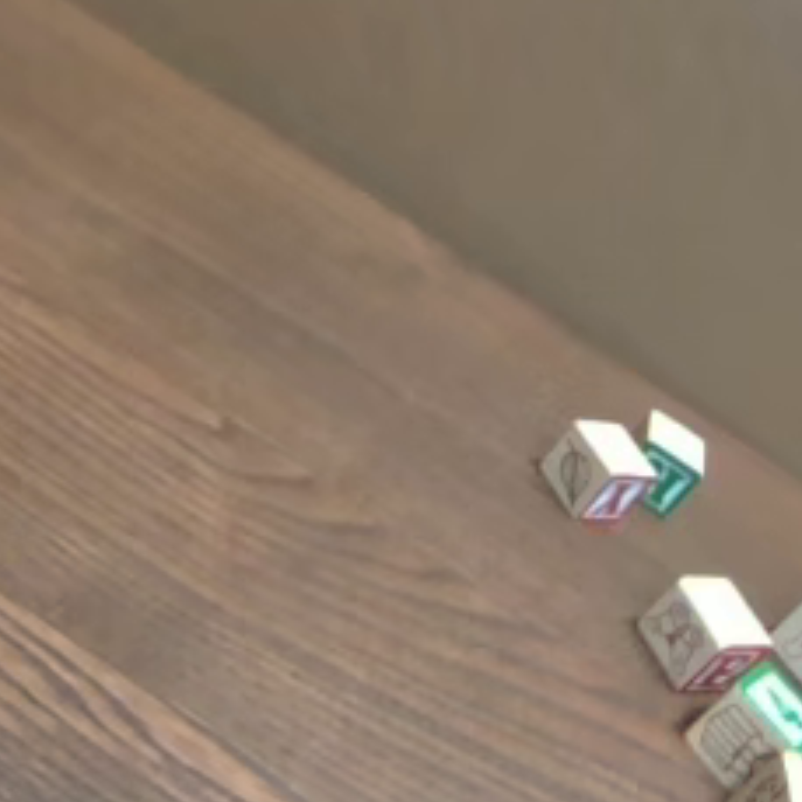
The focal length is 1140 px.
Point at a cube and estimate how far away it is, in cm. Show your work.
Pixel: (702, 632)
Edge pixels: (663, 665), (744, 604)
Span in the image = sqrt((744 - 663)**2 + (665 - 604)**2) = 101 px
True span ~ 3.8 cm
Depth = focal length * true span / span in the image = 1140 * 3.8 / 101 = 42.9 cm
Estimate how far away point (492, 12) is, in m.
0.607
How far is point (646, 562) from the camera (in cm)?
47.8
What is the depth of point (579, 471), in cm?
47.8
